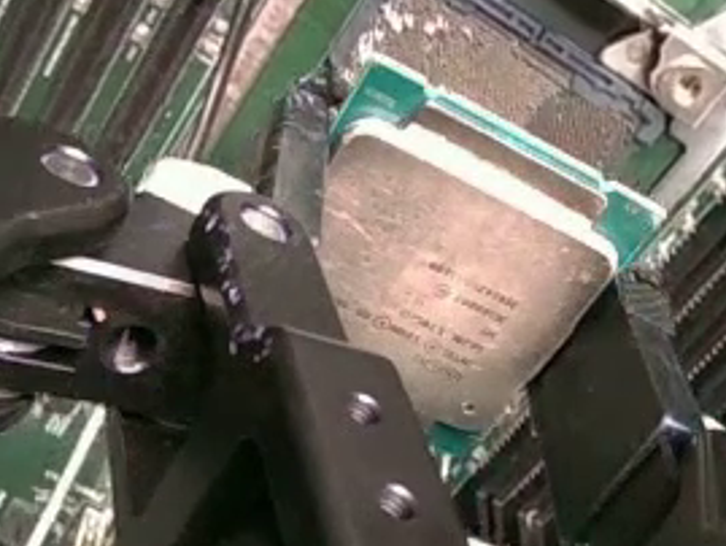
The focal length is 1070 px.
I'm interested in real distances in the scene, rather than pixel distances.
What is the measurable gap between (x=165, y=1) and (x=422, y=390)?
0.234 ft

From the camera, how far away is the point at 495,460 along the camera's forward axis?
209mm

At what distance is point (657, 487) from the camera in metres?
0.120

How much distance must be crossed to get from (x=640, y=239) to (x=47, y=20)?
3.77 inches

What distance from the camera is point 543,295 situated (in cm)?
14.5

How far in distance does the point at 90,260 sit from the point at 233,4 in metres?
0.074

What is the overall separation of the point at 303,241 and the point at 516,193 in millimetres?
38

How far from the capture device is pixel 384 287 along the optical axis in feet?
0.476

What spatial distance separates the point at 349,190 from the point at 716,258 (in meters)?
0.077

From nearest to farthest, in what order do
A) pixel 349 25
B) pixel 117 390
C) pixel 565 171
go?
pixel 117 390 < pixel 565 171 < pixel 349 25

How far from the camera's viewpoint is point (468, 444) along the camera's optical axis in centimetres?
16.3

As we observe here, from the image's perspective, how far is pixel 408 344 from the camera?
0.493 ft

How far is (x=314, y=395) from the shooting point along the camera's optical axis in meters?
0.085

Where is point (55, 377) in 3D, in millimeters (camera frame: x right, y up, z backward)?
(-30, -10, -103)

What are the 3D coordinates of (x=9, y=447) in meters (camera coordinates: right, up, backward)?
(-0.070, -0.035, -0.212)

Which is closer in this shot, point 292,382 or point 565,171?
point 292,382

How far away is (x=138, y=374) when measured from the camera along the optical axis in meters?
0.107

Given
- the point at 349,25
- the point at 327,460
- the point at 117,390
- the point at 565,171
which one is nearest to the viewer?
the point at 327,460

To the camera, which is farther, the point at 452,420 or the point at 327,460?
the point at 452,420

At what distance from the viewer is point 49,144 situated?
0.354 feet

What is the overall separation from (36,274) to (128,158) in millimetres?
81

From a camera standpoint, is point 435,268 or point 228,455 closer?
point 228,455

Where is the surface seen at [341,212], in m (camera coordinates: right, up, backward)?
(-0.003, 0.008, -0.139)
